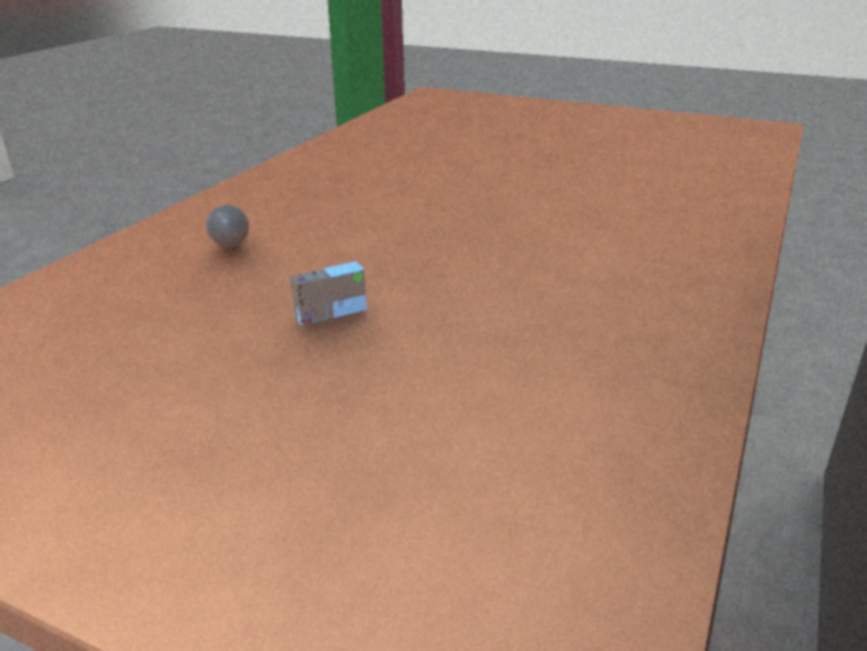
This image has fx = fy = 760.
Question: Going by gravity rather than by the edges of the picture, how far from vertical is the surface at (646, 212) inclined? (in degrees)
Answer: 90 degrees

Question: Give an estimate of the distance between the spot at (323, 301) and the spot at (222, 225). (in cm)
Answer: 17.9 centimetres

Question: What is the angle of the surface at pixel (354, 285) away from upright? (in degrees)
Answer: 0 degrees

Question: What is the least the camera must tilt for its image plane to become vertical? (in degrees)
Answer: 30 degrees

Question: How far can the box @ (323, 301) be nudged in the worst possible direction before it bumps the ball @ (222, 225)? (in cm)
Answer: 15.4 centimetres

